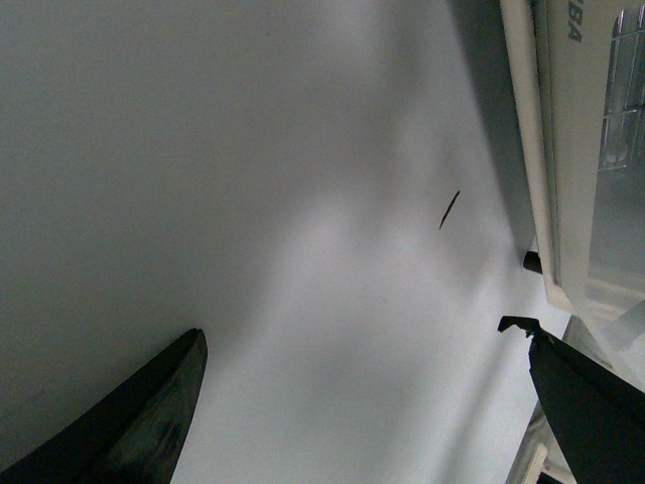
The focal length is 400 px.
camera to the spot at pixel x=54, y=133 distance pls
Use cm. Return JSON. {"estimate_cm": 6.8}
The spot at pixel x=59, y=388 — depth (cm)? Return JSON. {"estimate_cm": 7.9}
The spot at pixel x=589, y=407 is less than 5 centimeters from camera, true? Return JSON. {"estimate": false}
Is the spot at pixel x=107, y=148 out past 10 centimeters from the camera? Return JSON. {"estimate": false}
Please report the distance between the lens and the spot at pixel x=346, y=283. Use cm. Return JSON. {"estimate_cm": 14.5}
